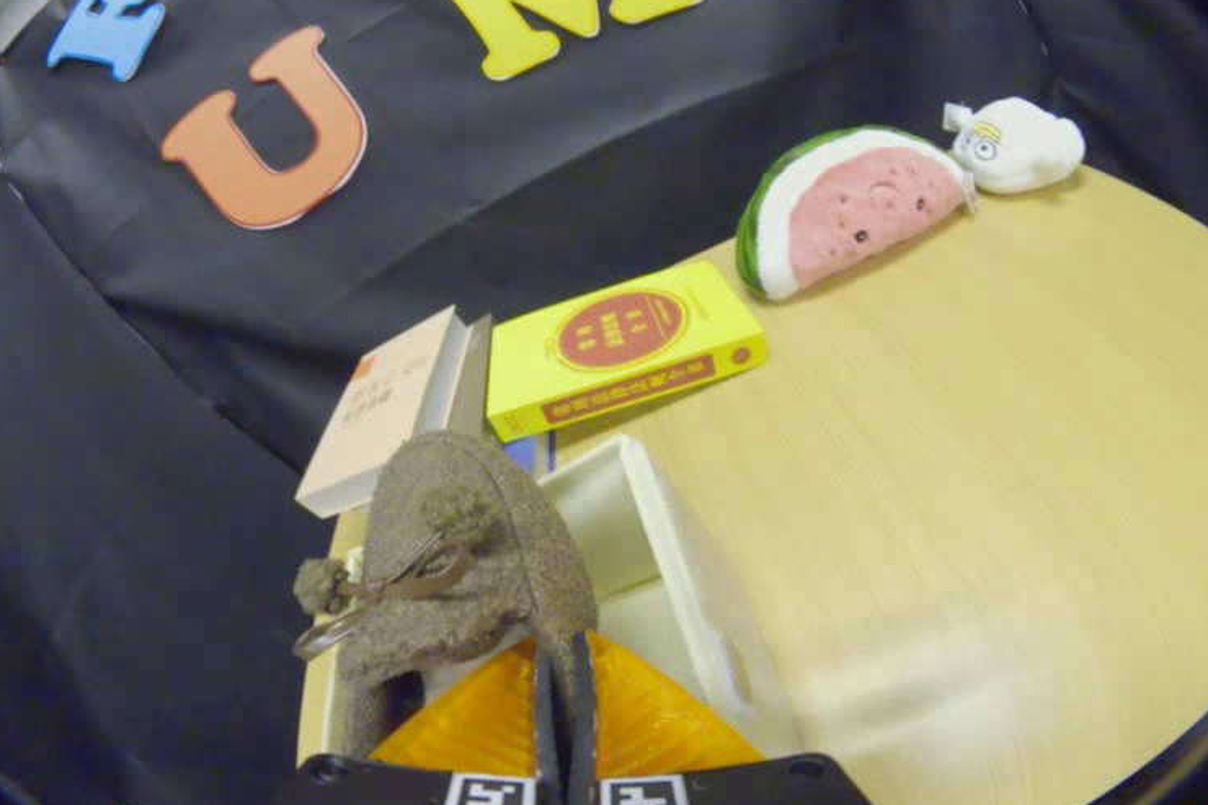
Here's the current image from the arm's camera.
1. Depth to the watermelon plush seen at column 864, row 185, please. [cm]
43.8
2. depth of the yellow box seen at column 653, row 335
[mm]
507
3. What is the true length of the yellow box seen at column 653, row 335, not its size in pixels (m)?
0.274
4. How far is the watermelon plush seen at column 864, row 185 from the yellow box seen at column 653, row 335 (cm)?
29.1
